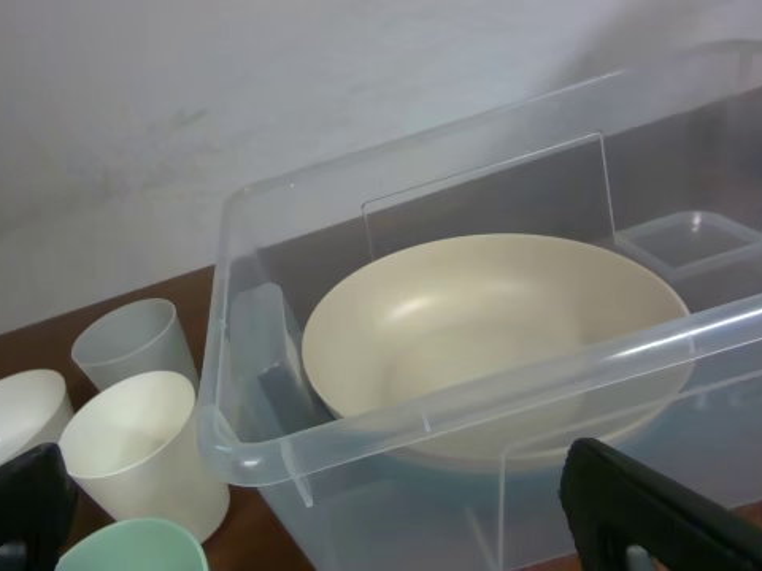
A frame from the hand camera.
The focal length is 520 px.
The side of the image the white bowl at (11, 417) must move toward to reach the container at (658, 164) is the right.
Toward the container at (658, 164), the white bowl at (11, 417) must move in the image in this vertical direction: up.
